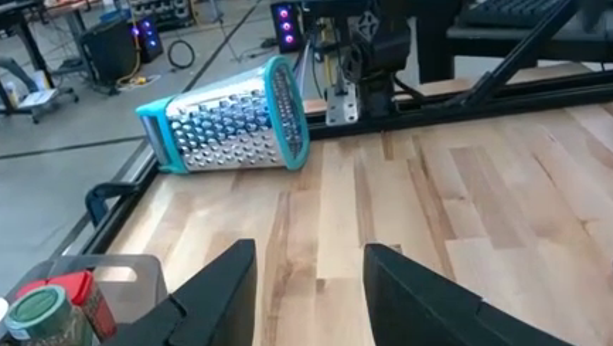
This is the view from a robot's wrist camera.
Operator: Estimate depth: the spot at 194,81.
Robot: 4.176 metres from the camera.
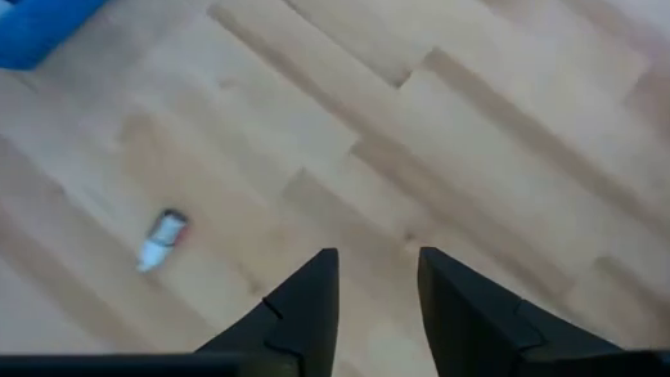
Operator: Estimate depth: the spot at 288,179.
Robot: 0.315 metres from the camera.
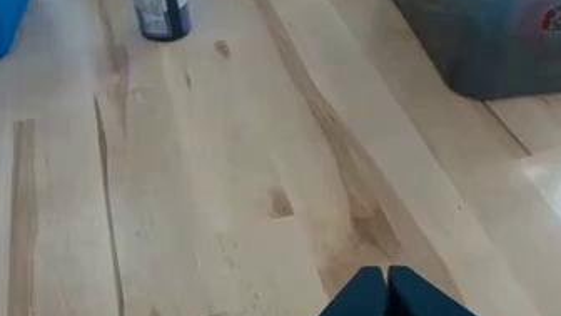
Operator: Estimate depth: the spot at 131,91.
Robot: 0.349 metres from the camera.
